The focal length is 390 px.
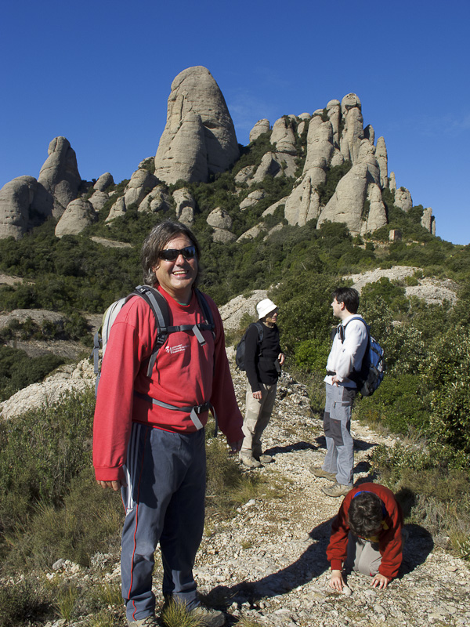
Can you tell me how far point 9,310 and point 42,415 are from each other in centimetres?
2391

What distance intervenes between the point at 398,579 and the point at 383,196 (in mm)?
43255

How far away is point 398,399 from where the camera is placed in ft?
23.7

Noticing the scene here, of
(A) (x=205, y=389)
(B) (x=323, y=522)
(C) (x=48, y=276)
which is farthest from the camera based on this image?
(C) (x=48, y=276)

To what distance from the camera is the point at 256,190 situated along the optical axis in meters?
50.6

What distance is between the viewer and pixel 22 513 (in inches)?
138

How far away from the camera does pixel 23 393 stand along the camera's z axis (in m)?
11.9

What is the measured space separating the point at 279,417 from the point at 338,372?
9.74 ft

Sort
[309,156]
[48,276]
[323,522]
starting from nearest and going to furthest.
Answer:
1. [323,522]
2. [48,276]
3. [309,156]

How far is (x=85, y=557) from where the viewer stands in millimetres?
2777

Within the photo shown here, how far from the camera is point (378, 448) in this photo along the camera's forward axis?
4.68 m

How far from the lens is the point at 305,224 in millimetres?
40219

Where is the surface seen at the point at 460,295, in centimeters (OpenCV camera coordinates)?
(1049, -82, 1836)

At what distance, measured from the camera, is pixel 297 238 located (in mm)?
36625

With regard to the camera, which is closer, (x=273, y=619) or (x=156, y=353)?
(x=156, y=353)

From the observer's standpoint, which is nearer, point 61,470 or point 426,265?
point 61,470

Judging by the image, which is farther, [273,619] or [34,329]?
[34,329]

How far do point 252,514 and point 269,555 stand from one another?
1.83 ft

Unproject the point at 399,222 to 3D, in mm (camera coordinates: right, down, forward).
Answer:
(14241, -7851, 34188)

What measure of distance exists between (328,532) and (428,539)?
775 mm

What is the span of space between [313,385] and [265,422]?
4.13m

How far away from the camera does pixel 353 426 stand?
6840 millimetres

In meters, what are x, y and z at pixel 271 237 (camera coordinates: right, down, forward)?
(3.77, -7.82, 40.75)
